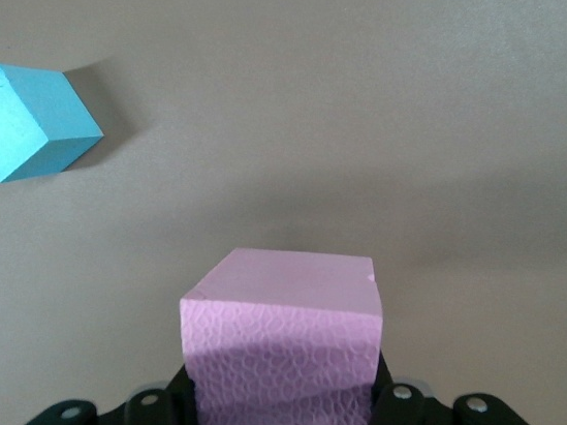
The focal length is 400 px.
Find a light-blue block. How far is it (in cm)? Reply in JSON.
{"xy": [34, 122], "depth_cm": 27.0}
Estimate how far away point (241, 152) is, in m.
0.308
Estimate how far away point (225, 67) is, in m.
0.296
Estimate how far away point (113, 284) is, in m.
0.353
